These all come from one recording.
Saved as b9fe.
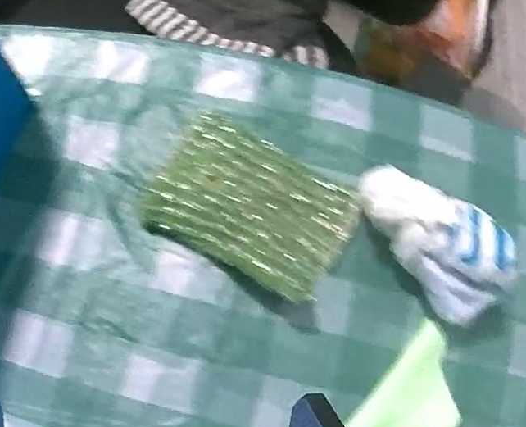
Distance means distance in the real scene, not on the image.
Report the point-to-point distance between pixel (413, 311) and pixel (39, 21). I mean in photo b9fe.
22.2 inches
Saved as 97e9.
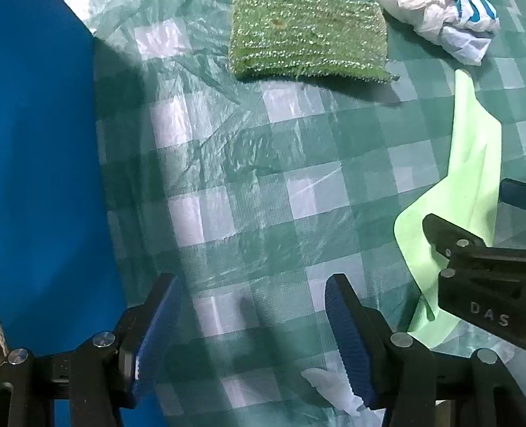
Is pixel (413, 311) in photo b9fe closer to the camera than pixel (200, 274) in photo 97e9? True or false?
false
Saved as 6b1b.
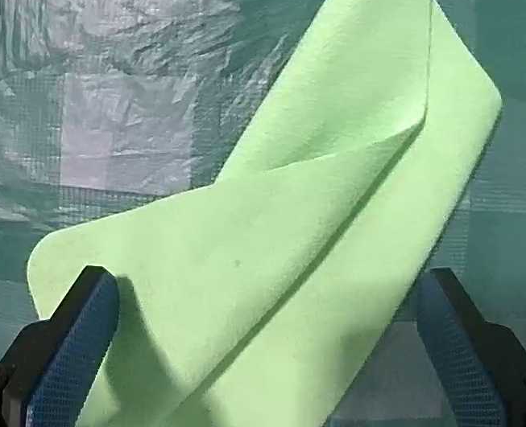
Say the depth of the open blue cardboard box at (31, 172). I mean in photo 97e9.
3.8 inches
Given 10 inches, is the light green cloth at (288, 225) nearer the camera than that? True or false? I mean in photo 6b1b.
true
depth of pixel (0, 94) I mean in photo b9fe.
9.8 inches
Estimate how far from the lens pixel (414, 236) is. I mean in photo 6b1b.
4.6 inches
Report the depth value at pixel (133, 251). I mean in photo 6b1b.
4.8 inches
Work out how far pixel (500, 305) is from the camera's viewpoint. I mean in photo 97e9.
3.8 inches
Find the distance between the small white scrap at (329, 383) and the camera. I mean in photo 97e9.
7.1 inches
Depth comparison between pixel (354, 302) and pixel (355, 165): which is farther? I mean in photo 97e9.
pixel (355, 165)
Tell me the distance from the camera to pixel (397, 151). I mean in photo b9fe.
11.7 inches
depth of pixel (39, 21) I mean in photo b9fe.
22.7 inches
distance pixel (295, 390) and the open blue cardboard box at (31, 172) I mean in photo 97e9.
7.7 inches
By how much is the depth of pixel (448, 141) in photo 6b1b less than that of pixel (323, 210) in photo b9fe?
6.2 inches
